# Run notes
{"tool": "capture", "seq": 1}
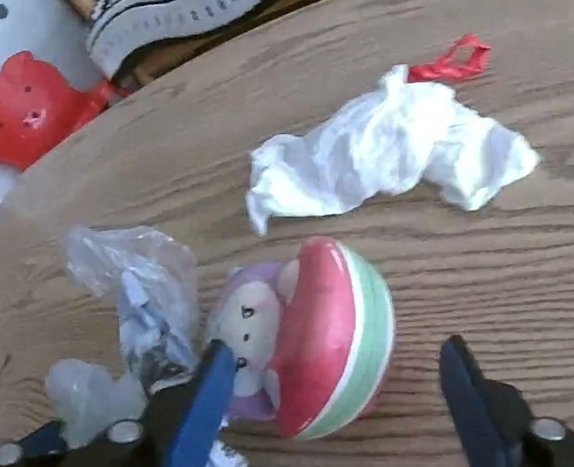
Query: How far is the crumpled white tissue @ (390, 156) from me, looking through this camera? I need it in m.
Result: 0.154m
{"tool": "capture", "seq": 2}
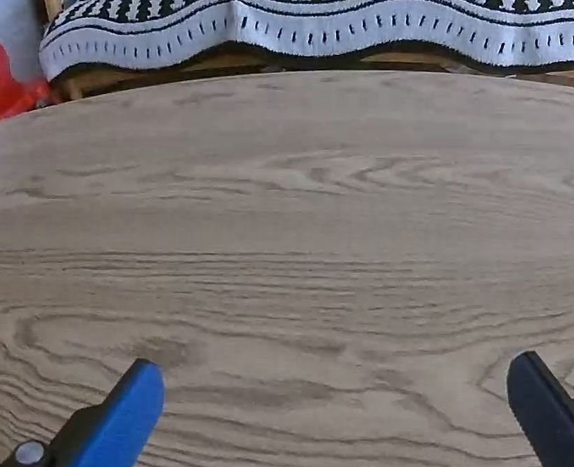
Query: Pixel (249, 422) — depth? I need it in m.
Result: 0.212m
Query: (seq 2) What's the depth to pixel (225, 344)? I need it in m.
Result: 0.249m
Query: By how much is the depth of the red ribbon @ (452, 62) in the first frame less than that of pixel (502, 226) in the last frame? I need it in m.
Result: 0.099m
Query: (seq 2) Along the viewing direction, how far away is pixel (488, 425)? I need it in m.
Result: 0.188m
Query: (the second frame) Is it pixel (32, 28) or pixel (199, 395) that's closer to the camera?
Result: pixel (199, 395)
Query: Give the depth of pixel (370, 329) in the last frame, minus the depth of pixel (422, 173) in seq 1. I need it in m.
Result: 0.085m
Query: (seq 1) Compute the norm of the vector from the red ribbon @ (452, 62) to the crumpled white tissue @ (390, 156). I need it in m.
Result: 0.075m
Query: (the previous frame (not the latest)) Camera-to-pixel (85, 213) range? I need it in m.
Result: 0.324m
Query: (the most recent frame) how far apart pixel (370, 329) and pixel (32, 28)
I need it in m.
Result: 1.874m
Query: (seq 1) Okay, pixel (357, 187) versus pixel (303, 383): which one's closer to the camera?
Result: pixel (303, 383)
